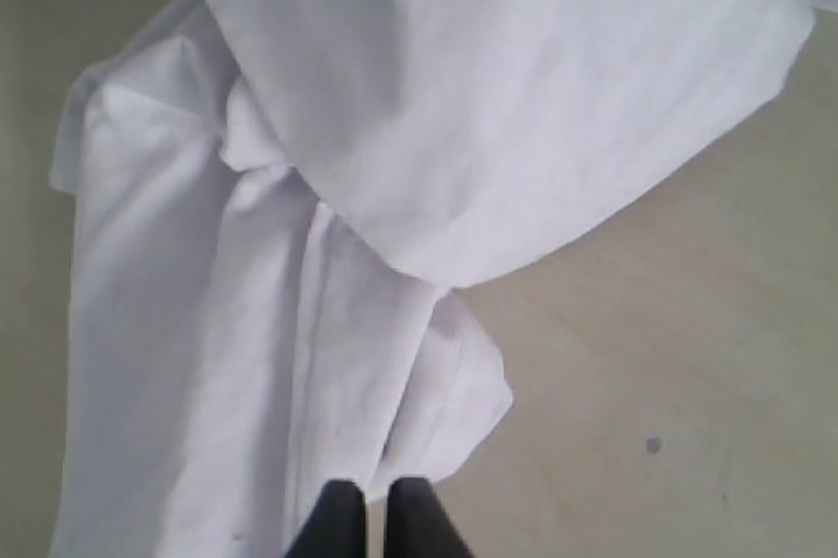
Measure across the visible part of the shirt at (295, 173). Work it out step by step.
Real span: about 16.3 cm
Opposite edges: (148, 29), (506, 380)
Apparent span = sqrt((506 - 148)^2 + (380 - 29)^2) = 501 px
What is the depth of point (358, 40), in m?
0.185
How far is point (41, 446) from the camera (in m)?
0.305
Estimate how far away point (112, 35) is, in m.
0.285
